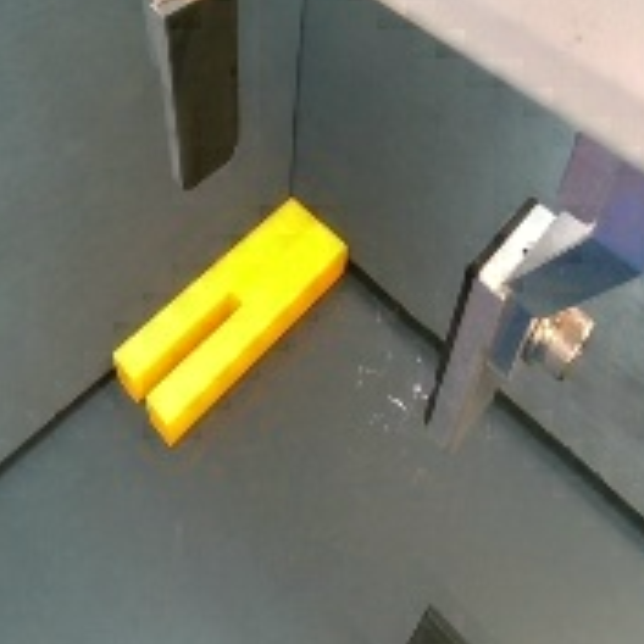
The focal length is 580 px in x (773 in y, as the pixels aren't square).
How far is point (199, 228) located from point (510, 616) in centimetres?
24.9

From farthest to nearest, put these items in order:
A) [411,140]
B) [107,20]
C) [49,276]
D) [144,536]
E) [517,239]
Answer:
1. [411,140]
2. [107,20]
3. [49,276]
4. [144,536]
5. [517,239]

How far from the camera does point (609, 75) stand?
0.06m

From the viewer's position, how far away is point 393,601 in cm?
28.5

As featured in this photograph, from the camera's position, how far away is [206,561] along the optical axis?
0.29 m

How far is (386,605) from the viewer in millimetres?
284

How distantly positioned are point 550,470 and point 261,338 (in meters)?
0.18

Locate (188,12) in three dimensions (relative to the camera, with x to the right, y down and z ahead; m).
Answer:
(-0.035, -0.060, 0.150)

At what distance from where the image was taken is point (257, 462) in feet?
1.05

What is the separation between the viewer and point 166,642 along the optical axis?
0.874 ft

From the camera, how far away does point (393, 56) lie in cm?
38.7

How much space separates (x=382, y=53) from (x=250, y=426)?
0.668 ft

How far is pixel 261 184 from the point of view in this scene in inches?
15.77

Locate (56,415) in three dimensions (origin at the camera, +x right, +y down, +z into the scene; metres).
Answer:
(-0.157, 0.041, 0.326)

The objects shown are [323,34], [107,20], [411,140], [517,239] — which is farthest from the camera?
[323,34]

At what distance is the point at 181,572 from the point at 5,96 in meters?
0.21

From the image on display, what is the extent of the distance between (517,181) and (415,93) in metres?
0.08

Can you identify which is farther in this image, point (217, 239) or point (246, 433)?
point (217, 239)

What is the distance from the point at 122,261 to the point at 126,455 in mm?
88

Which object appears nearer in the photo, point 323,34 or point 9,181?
point 9,181

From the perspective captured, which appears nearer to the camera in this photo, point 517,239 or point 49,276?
point 517,239

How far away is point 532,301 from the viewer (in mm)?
109

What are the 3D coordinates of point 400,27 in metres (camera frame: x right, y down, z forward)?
(0.050, -0.142, 0.386)
